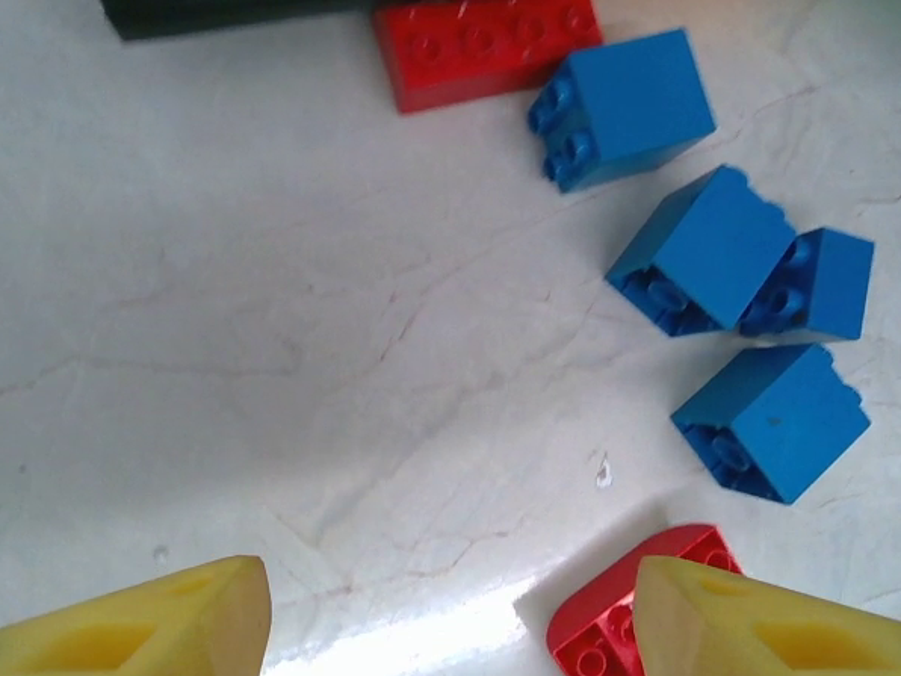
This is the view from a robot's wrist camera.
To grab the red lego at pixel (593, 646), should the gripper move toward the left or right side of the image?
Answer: right
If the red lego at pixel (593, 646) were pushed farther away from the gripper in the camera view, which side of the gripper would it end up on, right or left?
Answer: right
